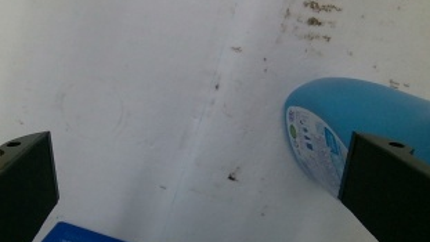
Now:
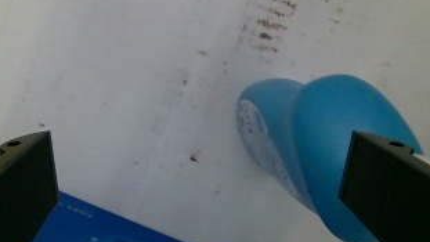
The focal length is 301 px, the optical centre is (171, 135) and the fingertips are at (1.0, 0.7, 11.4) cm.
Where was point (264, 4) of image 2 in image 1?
out of view
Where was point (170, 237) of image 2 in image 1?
out of view
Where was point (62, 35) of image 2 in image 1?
[62, 40]
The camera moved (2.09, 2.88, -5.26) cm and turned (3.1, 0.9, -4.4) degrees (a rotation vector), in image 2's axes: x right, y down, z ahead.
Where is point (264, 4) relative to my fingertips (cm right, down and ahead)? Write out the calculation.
Match in image 1: out of view, so can't triangulate
Depth by eye ≈ 27.7 cm
Right of the camera = (x - centre x) * depth / focal length = (264 - 171) * 27.7 / 301 = 8.6 cm
Down from the camera = (y - centre y) * depth / focal length = (4 - 135) * 27.7 / 301 = -12.1 cm
From the fingertips = (right, down, depth) - fingertips = (8.6, -12.1, 27.7) - (1.0, 0.7, 11.4) = (7.6, -12.8, 16.3) cm
Between the fingers? no
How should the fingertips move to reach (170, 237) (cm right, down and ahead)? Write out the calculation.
Match in image 1: out of view, so can't triangulate
Depth by eye ≈ 31.2 cm
Right of the camera = (x - centre x) * depth / focal length = (170 - 171) * 31.2 / 301 = -0.1 cm
Down from the camera = (y - centre y) * depth / focal length = (237 - 135) * 31.2 / 301 = 10.6 cm
From the fingertips = (right, down, depth) - fingertips = (-0.1, 10.6, 31.2) - (1.0, 0.7, 11.4) = (-1.1, 9.9, 19.8) cm
Between the fingers? no
